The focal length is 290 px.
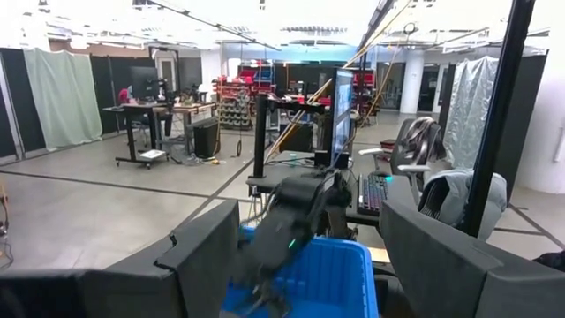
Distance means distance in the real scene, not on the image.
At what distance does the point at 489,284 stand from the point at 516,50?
84.9 cm

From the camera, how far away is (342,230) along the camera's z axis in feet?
2.706

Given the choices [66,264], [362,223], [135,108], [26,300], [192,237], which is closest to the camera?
[26,300]

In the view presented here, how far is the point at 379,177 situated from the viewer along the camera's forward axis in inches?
63.77

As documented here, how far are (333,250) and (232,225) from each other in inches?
28.02

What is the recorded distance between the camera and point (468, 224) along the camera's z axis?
80.8 centimetres

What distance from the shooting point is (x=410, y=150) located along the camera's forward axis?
101.40 inches

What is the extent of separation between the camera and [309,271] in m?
0.792

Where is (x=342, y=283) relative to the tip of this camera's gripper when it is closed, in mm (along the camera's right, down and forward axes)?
(145, 308, 653)

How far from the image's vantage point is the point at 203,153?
4695 millimetres

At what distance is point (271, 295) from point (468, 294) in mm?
430

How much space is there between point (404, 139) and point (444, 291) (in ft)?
9.230

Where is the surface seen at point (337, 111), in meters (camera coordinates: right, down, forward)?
(0.238, -0.225, 1.294)

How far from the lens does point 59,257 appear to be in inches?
90.21

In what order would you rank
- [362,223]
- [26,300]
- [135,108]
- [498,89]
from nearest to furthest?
[26,300], [498,89], [362,223], [135,108]

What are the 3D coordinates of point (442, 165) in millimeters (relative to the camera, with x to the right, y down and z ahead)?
(1417, 36, 2555)

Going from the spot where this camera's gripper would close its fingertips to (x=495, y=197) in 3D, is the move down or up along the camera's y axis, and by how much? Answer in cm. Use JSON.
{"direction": "down", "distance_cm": 16.3}

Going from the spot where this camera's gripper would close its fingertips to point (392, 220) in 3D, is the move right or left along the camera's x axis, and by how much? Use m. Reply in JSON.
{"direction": "right", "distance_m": 0.026}

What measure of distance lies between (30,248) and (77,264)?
22.32 inches

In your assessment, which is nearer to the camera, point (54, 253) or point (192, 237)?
point (192, 237)

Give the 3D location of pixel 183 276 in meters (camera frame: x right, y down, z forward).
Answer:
(-0.022, 0.024, 0.060)

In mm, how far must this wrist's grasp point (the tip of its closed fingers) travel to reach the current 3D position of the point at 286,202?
367

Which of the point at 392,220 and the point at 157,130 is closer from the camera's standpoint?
the point at 392,220

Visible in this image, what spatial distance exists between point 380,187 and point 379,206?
23.4cm

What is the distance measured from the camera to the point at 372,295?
1.896 ft

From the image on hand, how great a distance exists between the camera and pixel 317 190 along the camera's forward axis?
0.476 meters

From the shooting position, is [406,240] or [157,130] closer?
[406,240]
